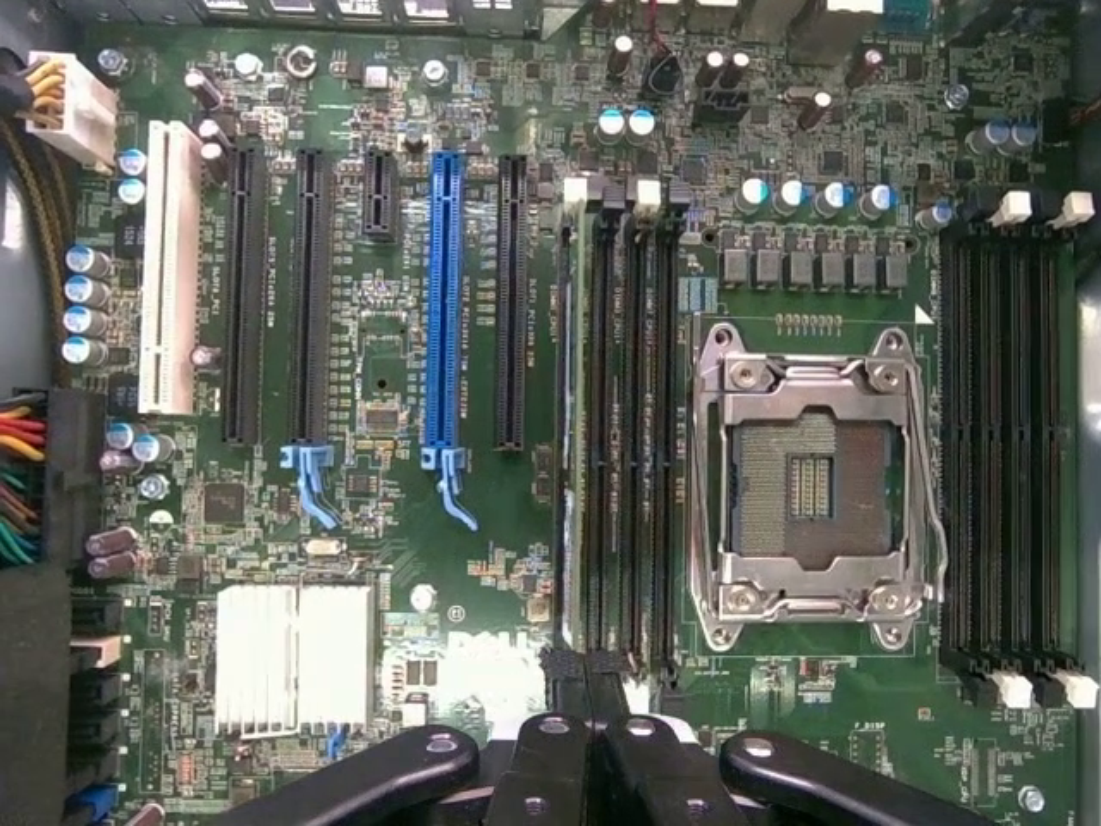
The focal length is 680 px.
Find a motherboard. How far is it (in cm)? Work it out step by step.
Position in the image: (594, 336)
Edges: (109, 413), (1070, 413)
Apparent size = 1070 − 109 = 961 px
True size ≈ 30.6 cm
Distance = focal length × true size ÷ apparent size = 680 × 30.6 ÷ 961 = 21.7 cm
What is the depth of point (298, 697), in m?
0.20
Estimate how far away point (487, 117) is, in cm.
21.5
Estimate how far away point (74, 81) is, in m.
0.19
